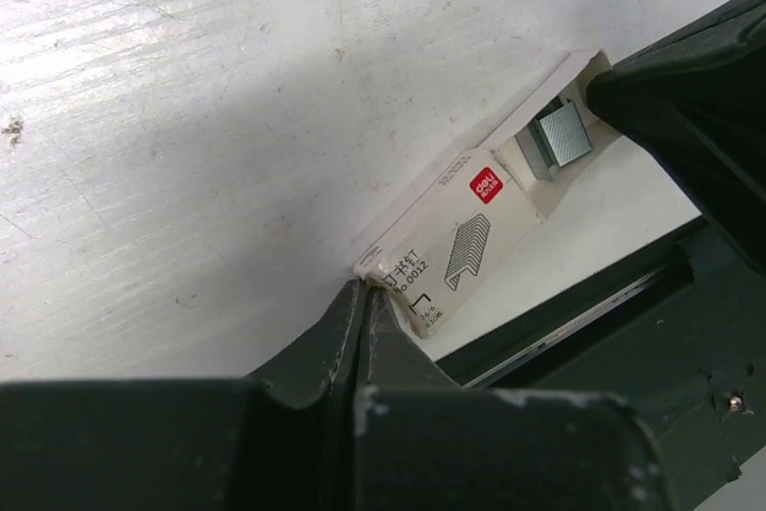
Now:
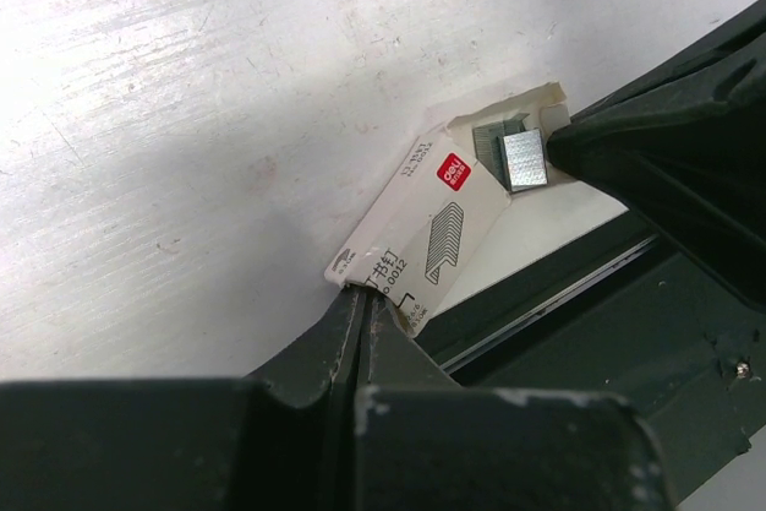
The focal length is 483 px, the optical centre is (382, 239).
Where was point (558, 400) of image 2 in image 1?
on the gripper
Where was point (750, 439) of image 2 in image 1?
[741, 467]
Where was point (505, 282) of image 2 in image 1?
[509, 321]
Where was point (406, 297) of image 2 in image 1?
moved
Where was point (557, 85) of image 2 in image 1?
moved
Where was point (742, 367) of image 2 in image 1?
[735, 400]
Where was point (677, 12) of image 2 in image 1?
hidden
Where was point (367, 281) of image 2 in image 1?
moved
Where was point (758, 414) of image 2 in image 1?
[749, 444]
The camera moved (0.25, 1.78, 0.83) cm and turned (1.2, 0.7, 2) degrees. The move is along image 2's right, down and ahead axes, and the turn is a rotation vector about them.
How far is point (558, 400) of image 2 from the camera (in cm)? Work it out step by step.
Same point in image 1: it moves with the camera, so can't triangulate
Depth by eye ~ 3.3 cm
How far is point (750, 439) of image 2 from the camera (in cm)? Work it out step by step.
Same point in image 1: (741, 467)
Lens distortion: small
Without the rotation = (741, 467) rotated by (-1.2, -0.7, -2) degrees = (743, 465)
Disparity in y = 465 - 439 = 26 px
Pixels from centre = 465 - 239 = 226 px
Depth = (focal length * move down - pixels from centre * move ahead) / disparity = (483 * 1.78 - 226 * 0.83) / 26 = (859.74 - 187.58) / 26 = 672.16 / 26 = 25.9 cm
